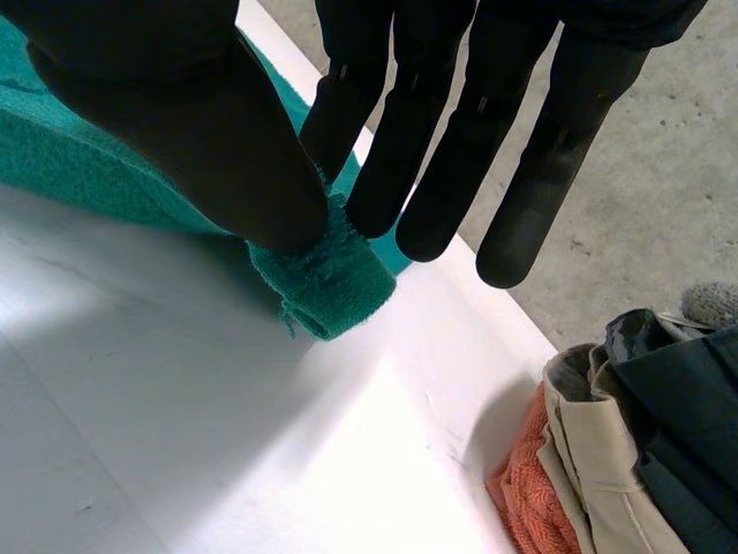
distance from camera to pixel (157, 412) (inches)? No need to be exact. 6
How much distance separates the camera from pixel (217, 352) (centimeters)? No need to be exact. 19
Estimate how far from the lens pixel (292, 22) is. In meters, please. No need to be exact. 0.65
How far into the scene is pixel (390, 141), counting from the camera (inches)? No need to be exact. 5
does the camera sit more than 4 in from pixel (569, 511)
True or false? True.
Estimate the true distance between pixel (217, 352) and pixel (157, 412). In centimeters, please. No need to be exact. 4
